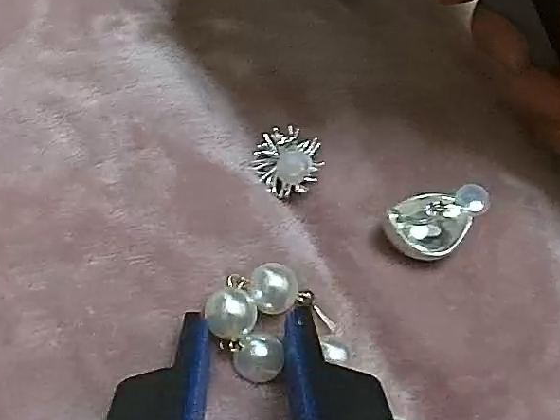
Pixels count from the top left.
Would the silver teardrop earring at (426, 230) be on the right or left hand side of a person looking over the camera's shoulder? right
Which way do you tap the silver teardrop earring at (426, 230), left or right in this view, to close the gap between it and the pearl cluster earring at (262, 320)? left
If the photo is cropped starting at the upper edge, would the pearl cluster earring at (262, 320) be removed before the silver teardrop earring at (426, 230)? no
